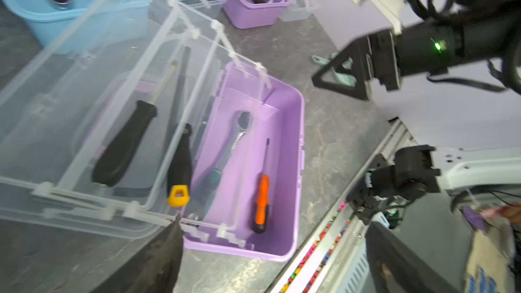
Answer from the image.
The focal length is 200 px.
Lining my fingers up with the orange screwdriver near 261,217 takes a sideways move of 12 millimetres left.
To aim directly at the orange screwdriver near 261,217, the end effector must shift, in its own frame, down.
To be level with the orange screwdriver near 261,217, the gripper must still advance 149 millimetres.
